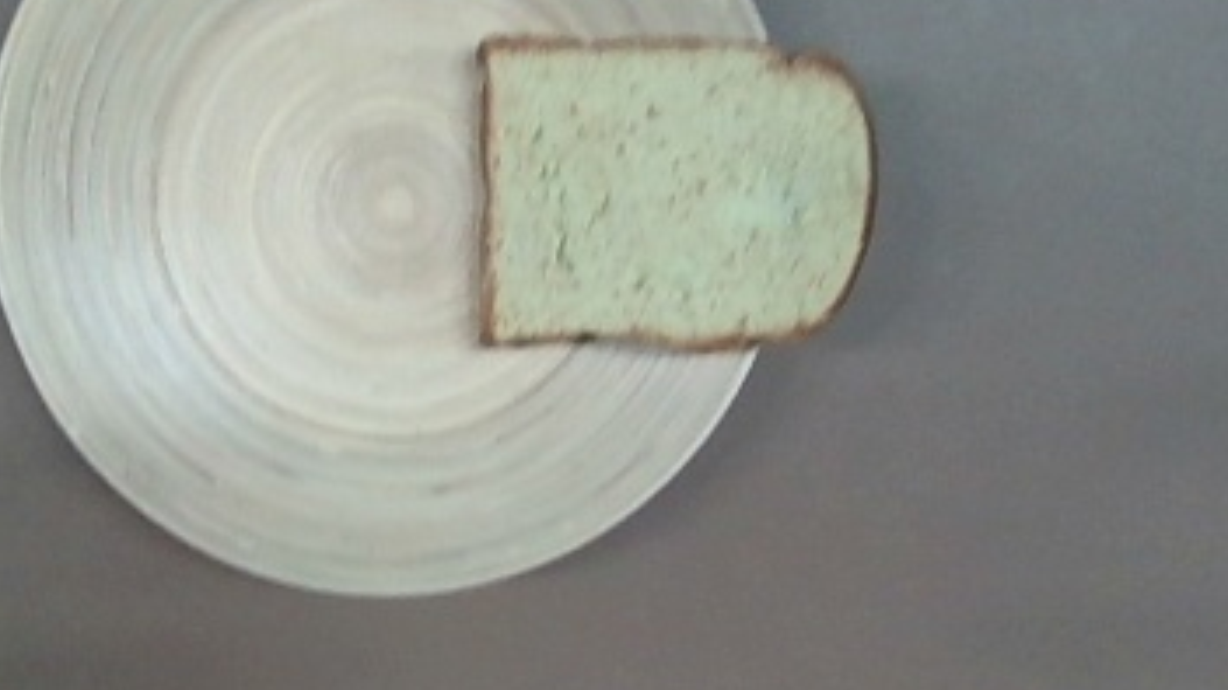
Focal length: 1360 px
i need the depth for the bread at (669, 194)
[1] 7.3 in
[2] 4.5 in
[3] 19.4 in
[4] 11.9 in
3
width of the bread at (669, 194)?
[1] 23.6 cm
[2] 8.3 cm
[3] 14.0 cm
3
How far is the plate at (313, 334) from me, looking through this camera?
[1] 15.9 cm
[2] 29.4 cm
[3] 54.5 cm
3
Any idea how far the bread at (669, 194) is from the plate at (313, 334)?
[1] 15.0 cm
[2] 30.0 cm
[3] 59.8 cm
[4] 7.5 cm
1
